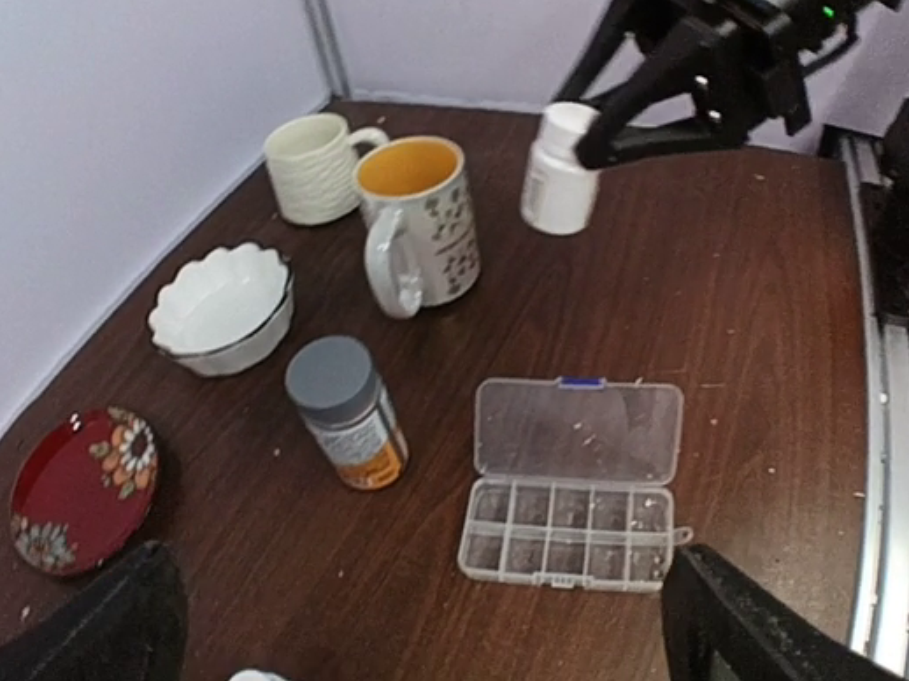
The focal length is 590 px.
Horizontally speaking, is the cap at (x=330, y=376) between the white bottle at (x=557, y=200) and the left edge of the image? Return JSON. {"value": "yes"}
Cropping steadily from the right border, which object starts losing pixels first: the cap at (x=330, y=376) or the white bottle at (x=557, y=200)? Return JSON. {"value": "the white bottle"}
